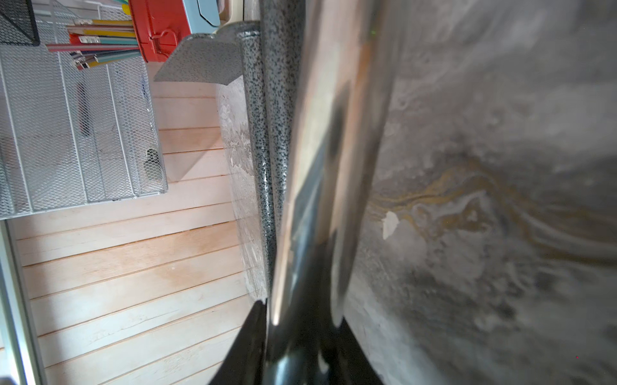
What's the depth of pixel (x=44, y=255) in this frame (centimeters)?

Around 44.8 centimeters.

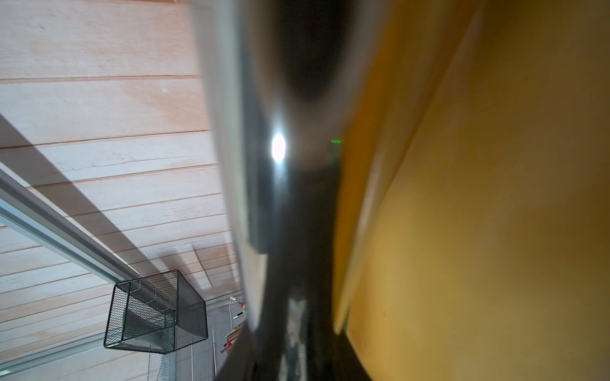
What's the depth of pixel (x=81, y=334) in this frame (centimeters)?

Around 74.4 centimeters.

